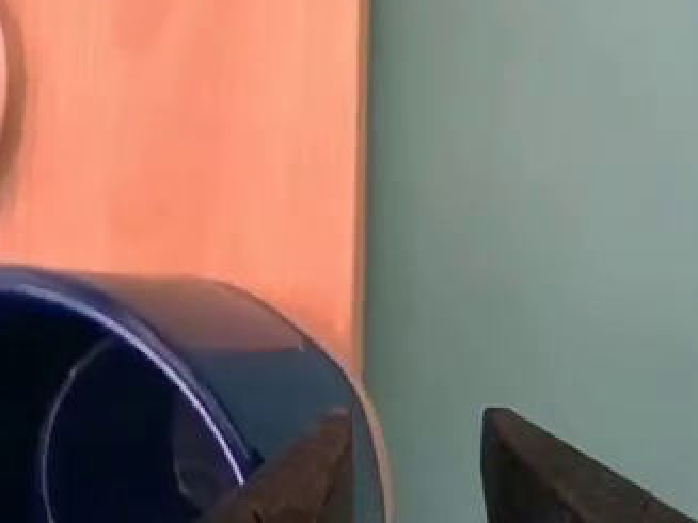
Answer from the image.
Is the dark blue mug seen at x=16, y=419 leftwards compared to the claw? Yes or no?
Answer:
yes
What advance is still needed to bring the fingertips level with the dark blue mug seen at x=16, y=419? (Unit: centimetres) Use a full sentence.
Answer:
Measured along the approach axis, the fingertips are short of the dark blue mug seen at x=16, y=419 by 3.9 centimetres.
